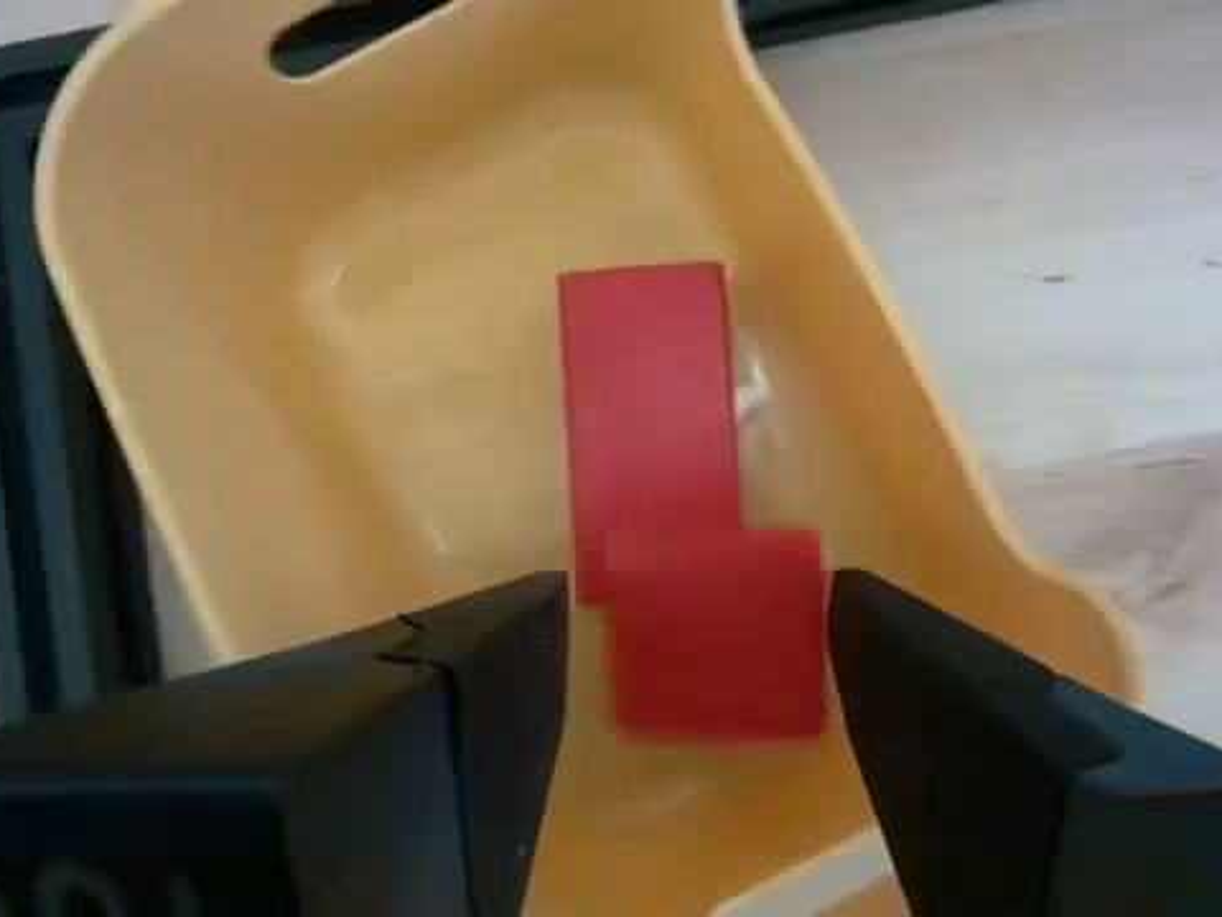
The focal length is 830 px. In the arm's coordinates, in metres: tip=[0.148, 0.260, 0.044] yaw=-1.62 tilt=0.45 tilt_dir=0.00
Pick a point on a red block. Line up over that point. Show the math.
Red block: at (642, 314)
Going straight down, the gripper lands at: (700, 610)
Gap right in the picture ≈ -0.008 m
Gap up in the picture ≈ 0.051 m
Picture right, in the arm's axes = (cos(yaw), sin(yaw)) = (cos(-1.62), sin(-1.62)) = (-0.049, -0.999)
Picture up, in the arm's axes = (-sin(yaw), cos(yaw)) = (0.999, -0.049)
Move = gap right × picture right + gap up × picture up = -0.008 × (-0.049, -0.999) + 0.051 × (0.999, -0.049) = (0.051, 0.005) m
Goal = tip + move = (0.148, 0.260) + (0.051, 0.005) = (0.199, 0.265) m
Length of the move = √(0.051² + 0.005²) = 0.051 m
Lined up before moving (within 0.02 m)? 0.051 ≥ 0.02, so no
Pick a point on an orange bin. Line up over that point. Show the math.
Orange bin: at (314, 230)
Going straight down, the gripper lands at: (700, 610)
Gap right in the picture ≈ -0.071 m
Gap up in the picture ≈ 0.071 m
Picture right, in the arm's axes = (cos(yaw), sin(yaw)) = (cos(-1.62), sin(-1.62)) = (-0.049, -0.999)
Picture up, in the arm's axes = (-sin(yaw), cos(yaw)) = (0.999, -0.049)
Move = gap right × picture right + gap up × picture up = -0.071 × (-0.049, -0.999) + 0.071 × (0.999, -0.049) = (0.074, 0.067) m
Goal = tip + move = (0.148, 0.260) + (0.074, 0.067) = (0.222, 0.327) m
Length of the move = √(0.074² + 0.067²) = 0.100 m
Lined up before moving (within 0.02 m)? 0.100 ≥ 0.02, so no
